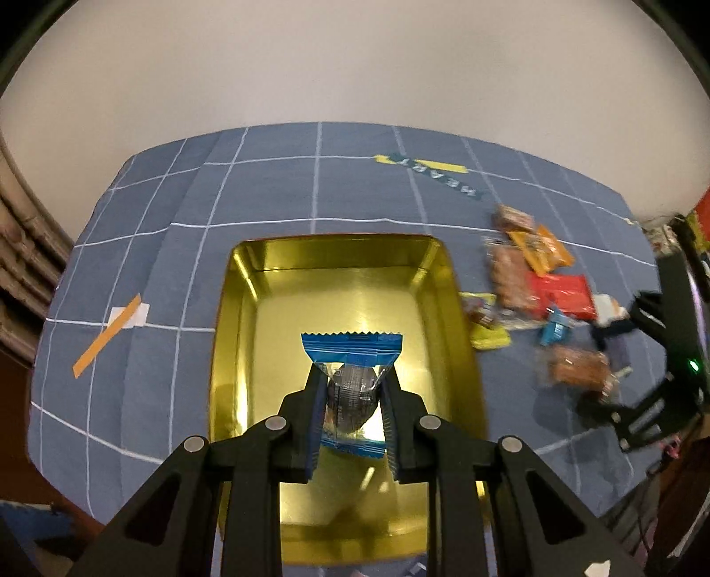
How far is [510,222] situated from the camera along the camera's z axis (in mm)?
298

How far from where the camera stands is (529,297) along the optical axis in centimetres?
25.2

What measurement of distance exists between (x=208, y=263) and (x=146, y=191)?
235mm

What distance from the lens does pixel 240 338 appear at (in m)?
0.219

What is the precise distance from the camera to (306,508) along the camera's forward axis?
0.170 metres

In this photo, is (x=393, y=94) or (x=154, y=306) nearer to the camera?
(x=154, y=306)

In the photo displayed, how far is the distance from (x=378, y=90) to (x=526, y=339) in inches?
17.19

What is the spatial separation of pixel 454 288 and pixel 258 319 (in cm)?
17.3

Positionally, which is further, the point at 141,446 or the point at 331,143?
the point at 331,143

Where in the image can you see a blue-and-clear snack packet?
(353, 354)

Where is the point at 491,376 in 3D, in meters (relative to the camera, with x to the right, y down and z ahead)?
(0.131, 0.070, 0.229)

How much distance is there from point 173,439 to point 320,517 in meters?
0.143

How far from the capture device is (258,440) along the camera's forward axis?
0.068 metres

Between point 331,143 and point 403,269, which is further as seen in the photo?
point 331,143

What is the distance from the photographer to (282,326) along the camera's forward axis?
23.8 cm

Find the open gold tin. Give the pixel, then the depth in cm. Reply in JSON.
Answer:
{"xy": [341, 284], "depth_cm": 25.9}

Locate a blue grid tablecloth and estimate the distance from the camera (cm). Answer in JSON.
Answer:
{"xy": [177, 248], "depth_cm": 27.1}

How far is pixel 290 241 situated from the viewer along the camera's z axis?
0.230 metres

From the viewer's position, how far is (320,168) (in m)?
0.346

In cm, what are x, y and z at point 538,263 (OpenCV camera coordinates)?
(22.4, -4.7, 27.4)
